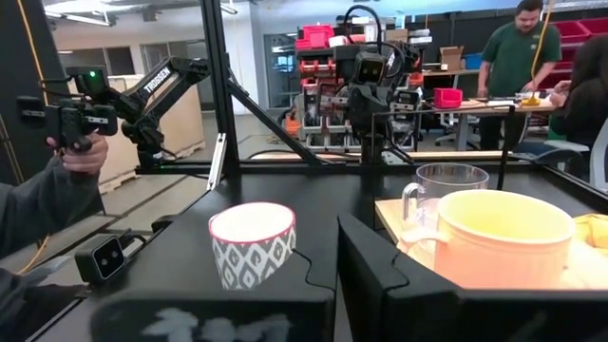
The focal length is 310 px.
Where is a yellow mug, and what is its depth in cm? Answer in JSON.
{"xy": [495, 215], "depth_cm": 24.9}
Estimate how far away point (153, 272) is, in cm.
40.9
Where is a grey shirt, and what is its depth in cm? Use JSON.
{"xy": [43, 203], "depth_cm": 51.3}
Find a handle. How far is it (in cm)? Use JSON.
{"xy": [416, 236], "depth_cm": 22.4}
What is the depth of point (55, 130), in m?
0.461
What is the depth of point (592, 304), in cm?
3.5
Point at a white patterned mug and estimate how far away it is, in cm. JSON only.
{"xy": [252, 228], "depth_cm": 28.8}
